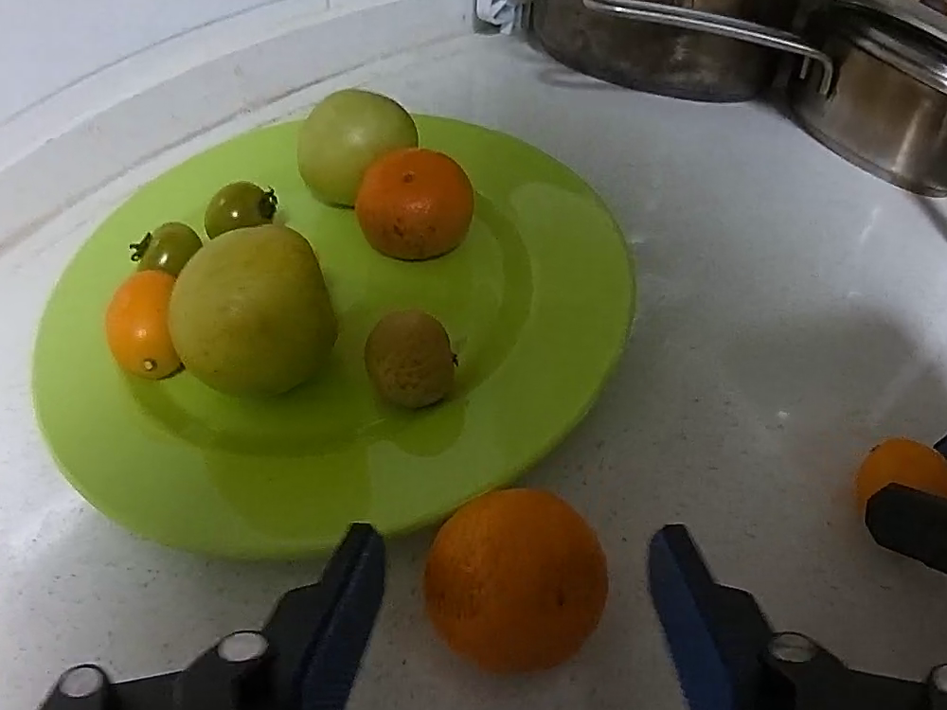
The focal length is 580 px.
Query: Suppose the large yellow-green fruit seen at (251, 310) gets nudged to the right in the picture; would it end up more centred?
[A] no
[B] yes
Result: [B]
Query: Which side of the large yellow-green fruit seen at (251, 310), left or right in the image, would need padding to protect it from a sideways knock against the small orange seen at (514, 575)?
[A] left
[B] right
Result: [B]
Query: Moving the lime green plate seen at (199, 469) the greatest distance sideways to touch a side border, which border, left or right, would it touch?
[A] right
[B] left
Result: [A]
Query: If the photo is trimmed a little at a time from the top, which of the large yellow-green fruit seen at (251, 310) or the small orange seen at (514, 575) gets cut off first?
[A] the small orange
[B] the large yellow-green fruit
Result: [B]
